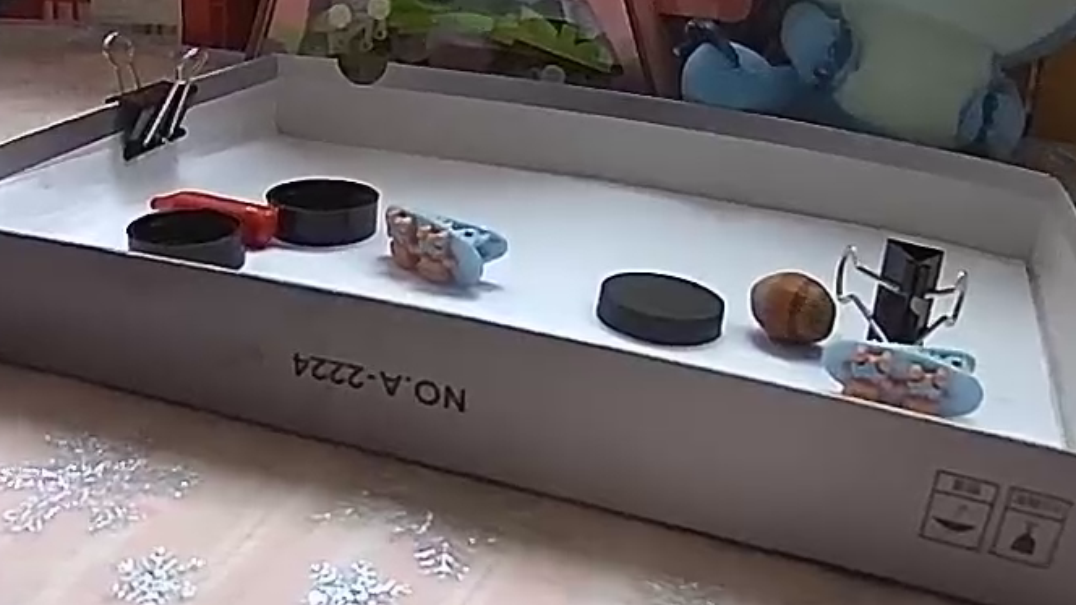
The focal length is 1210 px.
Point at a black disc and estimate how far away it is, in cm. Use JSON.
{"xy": [650, 308], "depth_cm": 30.3}
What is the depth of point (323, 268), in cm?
33.7
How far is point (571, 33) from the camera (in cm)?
44.5
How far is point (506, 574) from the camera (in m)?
0.217
